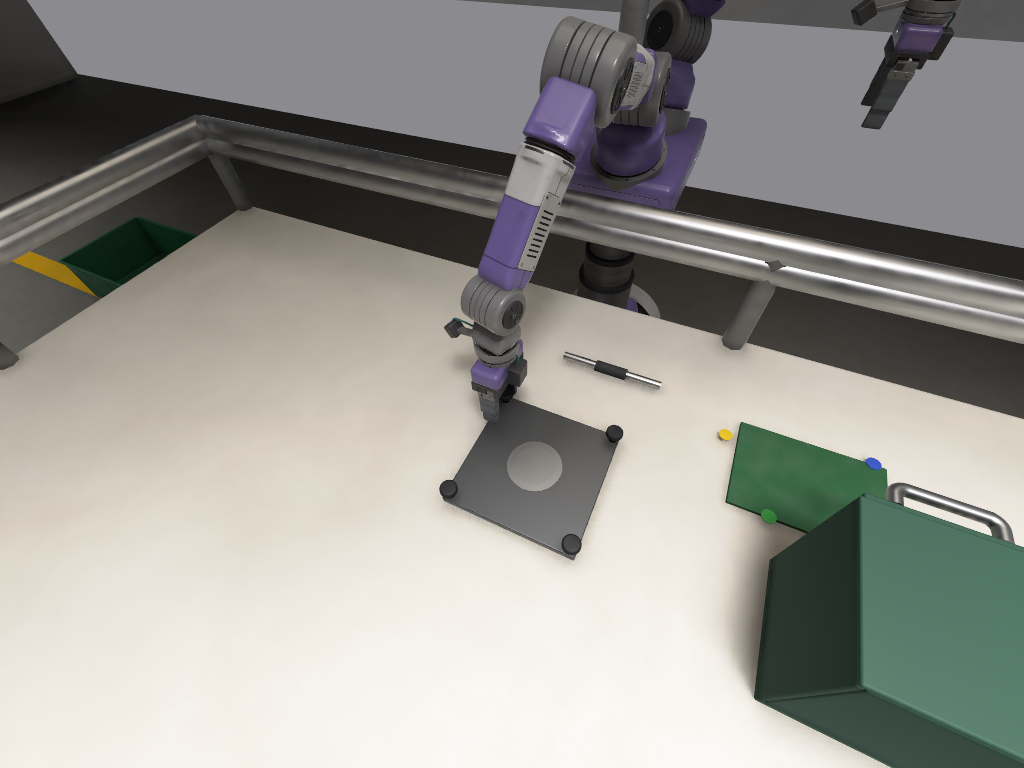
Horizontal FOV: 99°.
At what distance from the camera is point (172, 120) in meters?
3.64

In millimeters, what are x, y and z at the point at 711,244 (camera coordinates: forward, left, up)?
(732, -334, 233)

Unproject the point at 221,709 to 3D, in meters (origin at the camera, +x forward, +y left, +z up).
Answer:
(0.537, 0.356, -0.399)

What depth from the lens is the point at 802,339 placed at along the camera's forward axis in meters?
1.89

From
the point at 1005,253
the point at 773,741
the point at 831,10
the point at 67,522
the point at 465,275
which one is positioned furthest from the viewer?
the point at 831,10

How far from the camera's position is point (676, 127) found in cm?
101.6

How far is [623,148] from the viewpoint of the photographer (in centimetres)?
84.4

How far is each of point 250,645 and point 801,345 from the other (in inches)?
82.80

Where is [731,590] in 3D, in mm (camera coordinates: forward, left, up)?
(600, -301, -283)

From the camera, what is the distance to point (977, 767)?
0.37 meters

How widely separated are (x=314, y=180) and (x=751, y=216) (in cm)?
274.1

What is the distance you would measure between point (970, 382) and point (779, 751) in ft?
6.49

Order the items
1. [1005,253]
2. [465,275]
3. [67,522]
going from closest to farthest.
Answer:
[67,522]
[465,275]
[1005,253]

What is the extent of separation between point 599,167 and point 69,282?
2880 mm

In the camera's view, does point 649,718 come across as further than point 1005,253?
No

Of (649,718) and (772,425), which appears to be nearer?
(649,718)

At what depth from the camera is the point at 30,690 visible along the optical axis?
0.56 metres

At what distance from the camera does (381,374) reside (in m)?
0.86

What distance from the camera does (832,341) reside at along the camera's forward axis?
6.152 ft

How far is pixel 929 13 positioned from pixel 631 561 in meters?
0.92

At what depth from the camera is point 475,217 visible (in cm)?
257.1

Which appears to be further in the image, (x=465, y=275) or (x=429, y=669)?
(x=465, y=275)

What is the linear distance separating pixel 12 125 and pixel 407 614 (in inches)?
224.10
